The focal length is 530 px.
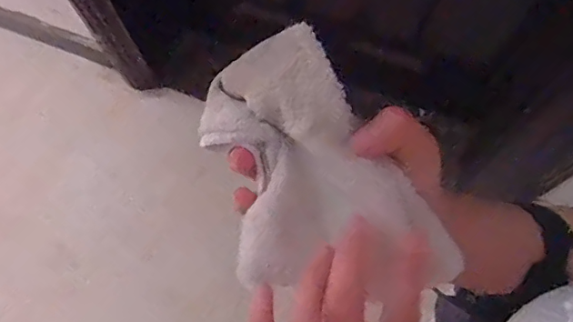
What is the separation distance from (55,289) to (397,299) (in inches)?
58.65

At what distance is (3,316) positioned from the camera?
4.802 ft

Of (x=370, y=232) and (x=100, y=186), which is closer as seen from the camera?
(x=370, y=232)

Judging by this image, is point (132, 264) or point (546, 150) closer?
point (546, 150)

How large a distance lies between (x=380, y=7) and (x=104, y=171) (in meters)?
1.006

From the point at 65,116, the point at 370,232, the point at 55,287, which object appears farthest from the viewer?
the point at 65,116

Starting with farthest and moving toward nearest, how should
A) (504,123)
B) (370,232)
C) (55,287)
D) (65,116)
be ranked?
(65,116), (55,287), (504,123), (370,232)

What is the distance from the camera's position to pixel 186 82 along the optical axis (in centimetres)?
153.7

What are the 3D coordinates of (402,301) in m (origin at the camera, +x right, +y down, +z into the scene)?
(0.055, 0.066, 0.253)

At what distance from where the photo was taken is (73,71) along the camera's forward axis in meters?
1.736

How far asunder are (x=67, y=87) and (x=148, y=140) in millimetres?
335

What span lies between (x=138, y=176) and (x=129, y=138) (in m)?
0.126

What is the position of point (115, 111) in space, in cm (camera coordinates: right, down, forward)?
(-53.7, -15.6, 168.4)

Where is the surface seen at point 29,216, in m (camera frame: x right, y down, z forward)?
(-0.777, 0.169, 1.615)

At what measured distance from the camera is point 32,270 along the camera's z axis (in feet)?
5.071

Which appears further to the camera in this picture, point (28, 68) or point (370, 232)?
point (28, 68)

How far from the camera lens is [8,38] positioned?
1.790m

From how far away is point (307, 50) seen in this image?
0.866 feet

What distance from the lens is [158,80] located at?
1.562 meters

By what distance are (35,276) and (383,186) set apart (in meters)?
1.520

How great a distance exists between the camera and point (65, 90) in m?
1.722

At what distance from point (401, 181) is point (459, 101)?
2.589 ft

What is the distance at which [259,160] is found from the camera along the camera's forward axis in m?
0.280
